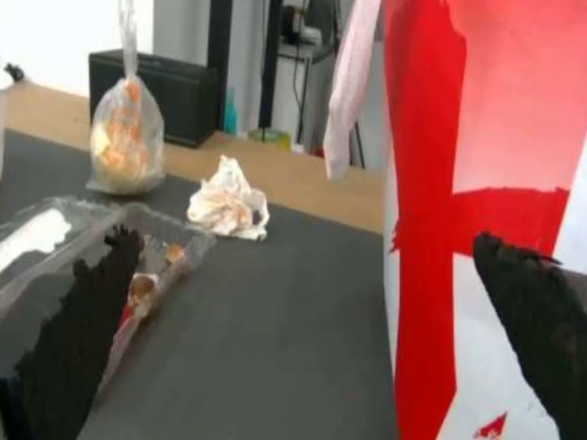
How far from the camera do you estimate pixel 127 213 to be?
437 mm

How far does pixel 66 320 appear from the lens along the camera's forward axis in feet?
0.291

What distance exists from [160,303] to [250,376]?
0.342ft

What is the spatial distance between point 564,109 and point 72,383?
0.579 ft

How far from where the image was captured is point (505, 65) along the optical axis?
171 millimetres

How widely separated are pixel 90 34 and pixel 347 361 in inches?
33.00

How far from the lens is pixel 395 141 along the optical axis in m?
0.245

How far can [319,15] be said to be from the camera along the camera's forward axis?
2.457 metres

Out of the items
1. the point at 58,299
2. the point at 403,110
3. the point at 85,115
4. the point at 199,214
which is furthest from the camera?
the point at 85,115

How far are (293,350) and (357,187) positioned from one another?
390 mm

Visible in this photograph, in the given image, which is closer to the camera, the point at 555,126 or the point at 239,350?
the point at 555,126

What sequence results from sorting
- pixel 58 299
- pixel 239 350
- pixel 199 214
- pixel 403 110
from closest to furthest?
pixel 58 299 → pixel 403 110 → pixel 239 350 → pixel 199 214

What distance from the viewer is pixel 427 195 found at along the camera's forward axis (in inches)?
8.32

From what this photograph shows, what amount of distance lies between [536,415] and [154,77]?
67.8 centimetres

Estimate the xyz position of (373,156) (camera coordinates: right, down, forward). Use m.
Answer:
(0.578, -0.343, 3.029)

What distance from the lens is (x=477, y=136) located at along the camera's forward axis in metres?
0.182

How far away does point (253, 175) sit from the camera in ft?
2.162

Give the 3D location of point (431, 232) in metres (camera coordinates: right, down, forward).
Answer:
(0.069, 0.005, 0.209)

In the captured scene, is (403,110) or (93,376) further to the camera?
(403,110)

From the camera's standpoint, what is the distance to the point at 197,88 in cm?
70.9

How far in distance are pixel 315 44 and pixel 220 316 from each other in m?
1.996

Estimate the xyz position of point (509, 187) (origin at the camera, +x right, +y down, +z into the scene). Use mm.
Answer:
(89, -10, 173)

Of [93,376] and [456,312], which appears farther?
[456,312]
